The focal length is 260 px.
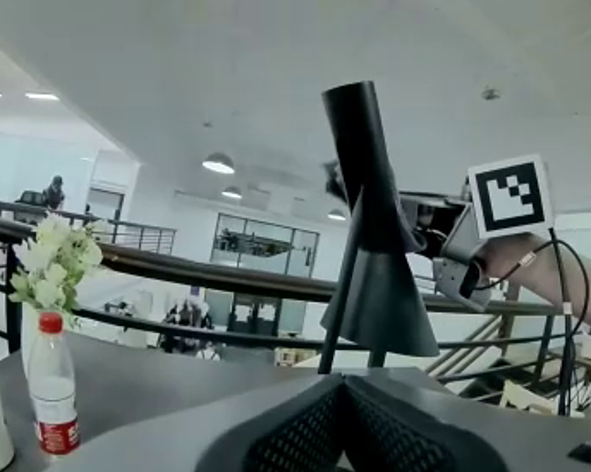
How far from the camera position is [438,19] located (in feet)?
6.01

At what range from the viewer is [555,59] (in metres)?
1.54

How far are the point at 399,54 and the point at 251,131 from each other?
2919 millimetres

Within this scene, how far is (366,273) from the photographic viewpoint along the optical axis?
24.1cm

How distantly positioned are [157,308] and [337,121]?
6868 millimetres

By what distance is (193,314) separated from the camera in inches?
249.41

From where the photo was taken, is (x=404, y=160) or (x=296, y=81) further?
(x=404, y=160)

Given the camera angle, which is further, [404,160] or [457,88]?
[404,160]

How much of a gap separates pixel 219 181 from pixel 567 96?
267.80 inches

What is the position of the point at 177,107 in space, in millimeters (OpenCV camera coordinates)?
(-2012, -2124, 4042)

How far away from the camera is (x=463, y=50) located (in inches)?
80.44

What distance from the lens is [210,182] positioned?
6488 mm

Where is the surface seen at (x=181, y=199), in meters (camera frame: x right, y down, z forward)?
(-2.977, -0.932, 6.649)

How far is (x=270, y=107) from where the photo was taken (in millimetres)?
3906

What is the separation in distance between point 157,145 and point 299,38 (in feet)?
10.80

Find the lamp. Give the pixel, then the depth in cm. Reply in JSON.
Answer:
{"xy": [371, 234], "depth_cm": 23.3}

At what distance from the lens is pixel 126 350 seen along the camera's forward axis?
0.65 meters

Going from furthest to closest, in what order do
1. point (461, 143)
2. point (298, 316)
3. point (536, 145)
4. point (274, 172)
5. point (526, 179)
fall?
point (298, 316) > point (274, 172) > point (461, 143) > point (536, 145) > point (526, 179)
